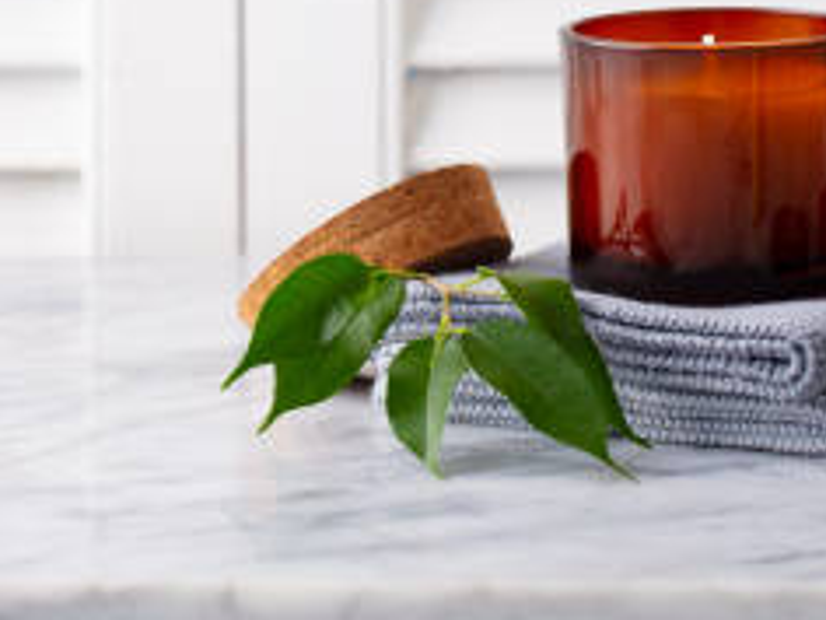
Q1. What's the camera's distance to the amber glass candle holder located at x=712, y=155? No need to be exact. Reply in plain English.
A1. In this image, the depth of the amber glass candle holder located at x=712, y=155 is roughly 119 centimeters.

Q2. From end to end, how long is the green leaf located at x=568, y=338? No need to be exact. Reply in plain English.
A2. Lengthwise, the green leaf located at x=568, y=338 comes in at around 6 centimeters.

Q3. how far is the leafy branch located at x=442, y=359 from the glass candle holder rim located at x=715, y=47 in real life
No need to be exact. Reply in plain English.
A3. The straight-line distance between the glass candle holder rim located at x=715, y=47 and the leafy branch located at x=442, y=359 is 13 centimeters.

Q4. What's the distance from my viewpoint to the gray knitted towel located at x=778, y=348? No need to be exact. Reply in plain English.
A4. The gray knitted towel located at x=778, y=348 has a depth from the camera of 115 centimeters.

